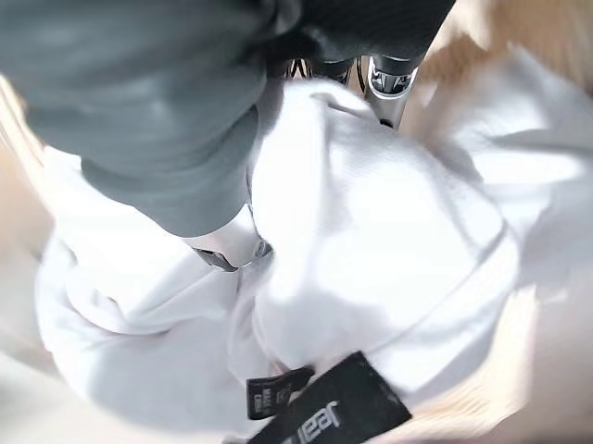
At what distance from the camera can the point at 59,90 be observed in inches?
2.09

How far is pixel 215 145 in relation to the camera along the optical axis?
7.4cm

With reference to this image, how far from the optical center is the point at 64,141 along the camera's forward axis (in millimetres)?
66

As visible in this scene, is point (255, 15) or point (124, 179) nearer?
point (255, 15)

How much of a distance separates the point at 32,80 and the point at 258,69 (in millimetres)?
43

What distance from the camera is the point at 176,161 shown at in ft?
0.234

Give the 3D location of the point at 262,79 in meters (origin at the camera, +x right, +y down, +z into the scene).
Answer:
(-0.005, -0.037, 0.069)

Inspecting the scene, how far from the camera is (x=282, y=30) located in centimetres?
6.1

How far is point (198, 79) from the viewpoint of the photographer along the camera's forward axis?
0.185 ft

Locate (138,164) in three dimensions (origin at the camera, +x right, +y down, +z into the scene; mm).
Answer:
(-35, -17, 71)

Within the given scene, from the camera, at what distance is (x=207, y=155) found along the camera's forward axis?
0.242ft

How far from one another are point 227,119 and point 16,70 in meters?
0.038

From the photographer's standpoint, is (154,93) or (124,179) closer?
(154,93)

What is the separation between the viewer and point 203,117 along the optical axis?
6.3 cm

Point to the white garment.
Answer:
(390, 240)
